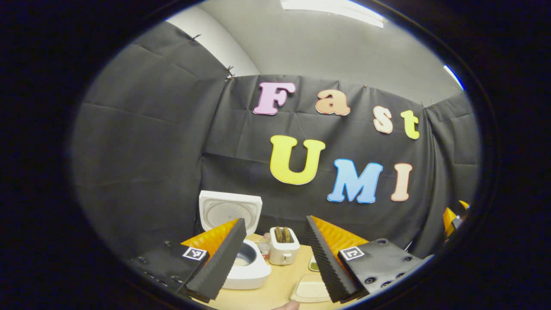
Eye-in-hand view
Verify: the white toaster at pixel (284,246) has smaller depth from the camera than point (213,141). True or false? true
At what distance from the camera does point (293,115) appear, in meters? 0.960
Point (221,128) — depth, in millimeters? 1056
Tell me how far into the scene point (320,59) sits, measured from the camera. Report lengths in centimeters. 197.3
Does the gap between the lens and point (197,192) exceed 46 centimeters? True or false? true
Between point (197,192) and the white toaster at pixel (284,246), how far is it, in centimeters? 83.6
